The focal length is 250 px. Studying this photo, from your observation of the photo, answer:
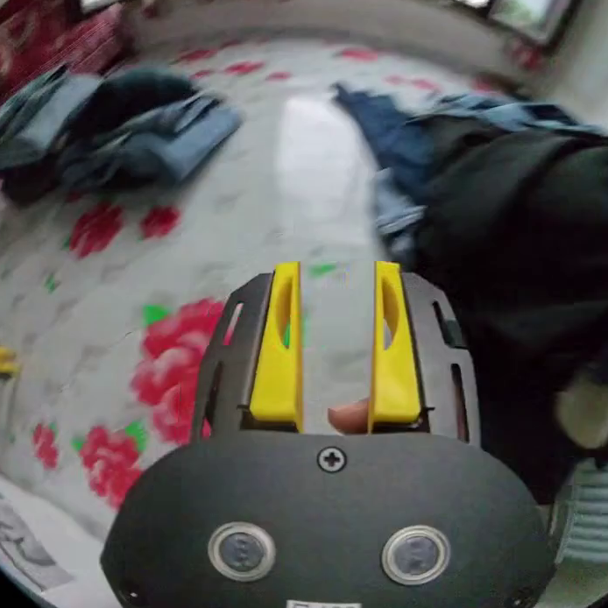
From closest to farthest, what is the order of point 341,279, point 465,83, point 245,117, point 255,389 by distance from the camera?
1. point 255,389
2. point 341,279
3. point 245,117
4. point 465,83

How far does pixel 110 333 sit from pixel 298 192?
1.247ft

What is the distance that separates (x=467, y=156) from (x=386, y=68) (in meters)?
0.873

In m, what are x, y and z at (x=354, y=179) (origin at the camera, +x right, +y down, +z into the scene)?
(0.094, -0.234, 0.419)

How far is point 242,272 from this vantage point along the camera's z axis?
345 millimetres

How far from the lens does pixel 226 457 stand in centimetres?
4.9

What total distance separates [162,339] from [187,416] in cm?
10.7

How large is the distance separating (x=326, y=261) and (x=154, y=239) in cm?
28.6

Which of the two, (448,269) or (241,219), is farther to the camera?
(241,219)

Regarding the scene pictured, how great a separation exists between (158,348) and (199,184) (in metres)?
0.297

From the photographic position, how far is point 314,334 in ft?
1.044

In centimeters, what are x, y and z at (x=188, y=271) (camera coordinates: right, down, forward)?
(-17.2, -4.5, 34.4)

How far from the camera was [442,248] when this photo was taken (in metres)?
0.270

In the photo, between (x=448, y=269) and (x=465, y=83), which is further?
(x=465, y=83)

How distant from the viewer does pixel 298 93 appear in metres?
0.540

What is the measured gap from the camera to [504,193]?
0.607 feet

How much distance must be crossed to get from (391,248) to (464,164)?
6.59 inches

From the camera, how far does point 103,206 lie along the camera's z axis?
1.266ft

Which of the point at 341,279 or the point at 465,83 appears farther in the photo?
the point at 465,83

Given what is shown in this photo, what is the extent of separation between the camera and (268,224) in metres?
0.374

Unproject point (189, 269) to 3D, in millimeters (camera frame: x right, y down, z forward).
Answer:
(-171, -48, 345)

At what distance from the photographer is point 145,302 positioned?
0.325 m

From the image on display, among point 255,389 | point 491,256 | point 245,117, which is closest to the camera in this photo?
point 255,389
